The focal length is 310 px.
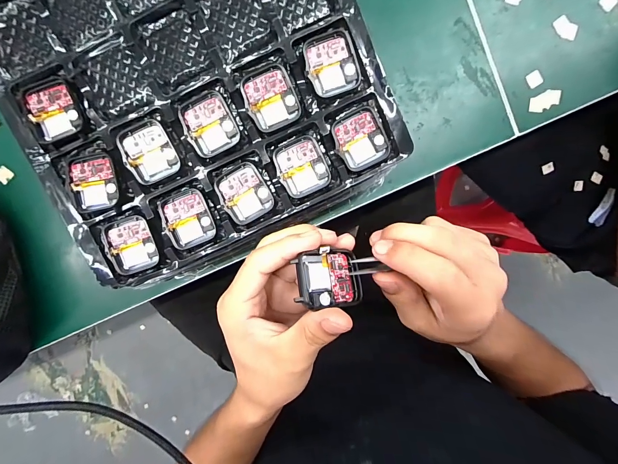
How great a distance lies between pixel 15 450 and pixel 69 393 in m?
0.236

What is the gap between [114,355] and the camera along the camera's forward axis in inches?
43.01

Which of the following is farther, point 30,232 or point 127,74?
point 30,232

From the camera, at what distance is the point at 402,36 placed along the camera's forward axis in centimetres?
33.2

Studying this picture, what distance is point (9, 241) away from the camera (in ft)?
1.094

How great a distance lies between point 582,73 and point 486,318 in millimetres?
350

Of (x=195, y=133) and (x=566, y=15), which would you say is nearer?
(x=195, y=133)

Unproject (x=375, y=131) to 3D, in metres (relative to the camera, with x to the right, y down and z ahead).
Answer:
(0.051, -0.078, 0.238)

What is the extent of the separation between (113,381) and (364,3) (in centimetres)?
132.3

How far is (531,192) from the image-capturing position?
511 millimetres

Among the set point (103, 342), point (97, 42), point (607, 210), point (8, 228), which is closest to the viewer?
point (97, 42)

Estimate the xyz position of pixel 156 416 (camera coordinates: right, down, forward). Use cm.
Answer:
(-55.1, 66.8, 111.9)

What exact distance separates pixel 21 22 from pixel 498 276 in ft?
1.261

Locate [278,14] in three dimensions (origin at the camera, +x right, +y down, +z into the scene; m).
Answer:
(-0.023, -0.160, 0.227)

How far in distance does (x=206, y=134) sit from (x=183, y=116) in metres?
0.020

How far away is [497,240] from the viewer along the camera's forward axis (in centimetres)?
111.8

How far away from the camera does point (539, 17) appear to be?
0.349m

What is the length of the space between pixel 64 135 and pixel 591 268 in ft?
2.681

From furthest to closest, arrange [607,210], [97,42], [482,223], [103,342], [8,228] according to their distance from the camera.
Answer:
[103,342], [482,223], [607,210], [8,228], [97,42]

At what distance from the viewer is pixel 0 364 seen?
1.106ft

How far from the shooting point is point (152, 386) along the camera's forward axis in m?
1.120

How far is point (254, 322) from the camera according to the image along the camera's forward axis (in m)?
0.203
